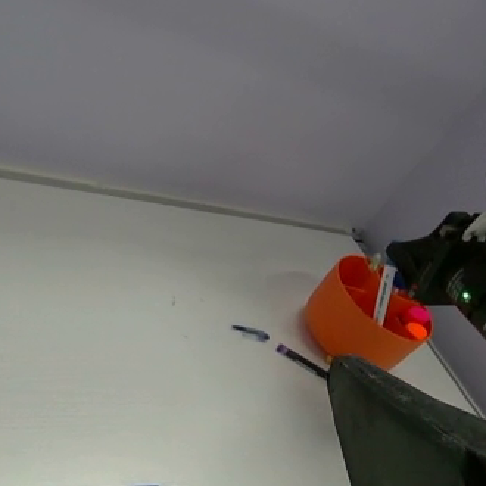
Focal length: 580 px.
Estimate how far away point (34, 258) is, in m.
0.633
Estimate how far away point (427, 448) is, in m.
0.092
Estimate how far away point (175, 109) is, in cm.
76.0
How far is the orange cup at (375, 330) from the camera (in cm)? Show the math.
Physical size ≈ 13.9 cm
Edge pixels: (319, 283), (406, 357)
Apparent size = √((406 - 319)² + (357 - 283)²) = 114 px
Depth = focal length × physical size / apparent size = 580 × 13.9 / 114 = 70.7 cm
